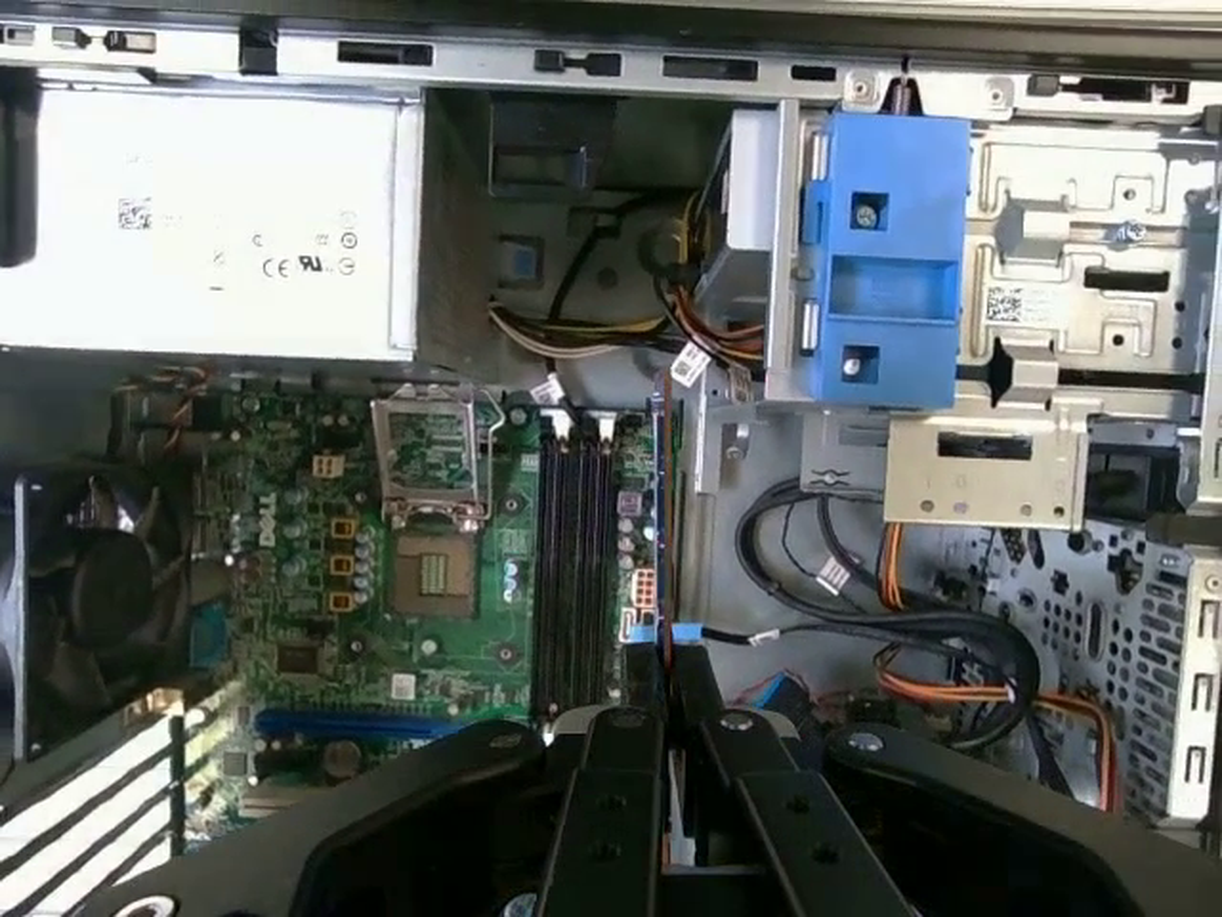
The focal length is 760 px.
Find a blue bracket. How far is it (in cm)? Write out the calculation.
Position in the image: (884, 220)
Opposite edges: (872, 406), (891, 115)
Apparent size = √((891 - 872)² + (406 - 115)²) = 292 px
Physical size ≈ 8.2 cm
Depth = focal length × physical size / apparent size = 760 × 8.2 / 292 = 21.3 cm
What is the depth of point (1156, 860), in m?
0.08
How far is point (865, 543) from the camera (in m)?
0.38
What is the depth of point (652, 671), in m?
0.15
